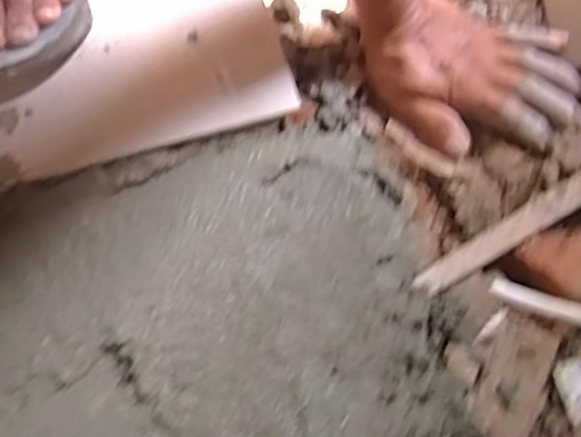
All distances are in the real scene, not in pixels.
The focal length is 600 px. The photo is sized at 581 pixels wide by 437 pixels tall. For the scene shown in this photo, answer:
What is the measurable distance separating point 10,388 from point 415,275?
26.2 centimetres

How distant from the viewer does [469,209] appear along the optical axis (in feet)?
1.365

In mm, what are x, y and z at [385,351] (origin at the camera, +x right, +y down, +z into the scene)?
(58, 81, 368)

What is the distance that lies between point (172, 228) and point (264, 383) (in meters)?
0.116

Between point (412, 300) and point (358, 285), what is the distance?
3.6cm

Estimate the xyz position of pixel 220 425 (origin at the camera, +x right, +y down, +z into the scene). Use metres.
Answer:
(-0.042, 0.123, 0.354)

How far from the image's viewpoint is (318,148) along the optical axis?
408 millimetres

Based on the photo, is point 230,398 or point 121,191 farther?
point 121,191

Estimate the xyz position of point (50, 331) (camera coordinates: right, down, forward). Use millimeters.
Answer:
(-150, 70, 367)

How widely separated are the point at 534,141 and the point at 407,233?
111 mm

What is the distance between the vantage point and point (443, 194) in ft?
1.393

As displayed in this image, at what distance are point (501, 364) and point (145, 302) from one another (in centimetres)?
23.0

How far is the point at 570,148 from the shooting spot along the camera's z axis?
1.404 feet

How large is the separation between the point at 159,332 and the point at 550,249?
0.260 m

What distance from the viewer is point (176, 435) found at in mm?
353

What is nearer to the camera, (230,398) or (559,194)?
(230,398)

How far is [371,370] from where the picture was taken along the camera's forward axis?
36.4cm

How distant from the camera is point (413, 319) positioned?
37.5 cm

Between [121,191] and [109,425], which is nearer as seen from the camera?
[109,425]

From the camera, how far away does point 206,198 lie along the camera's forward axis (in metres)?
0.397

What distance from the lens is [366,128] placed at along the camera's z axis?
17.56 inches
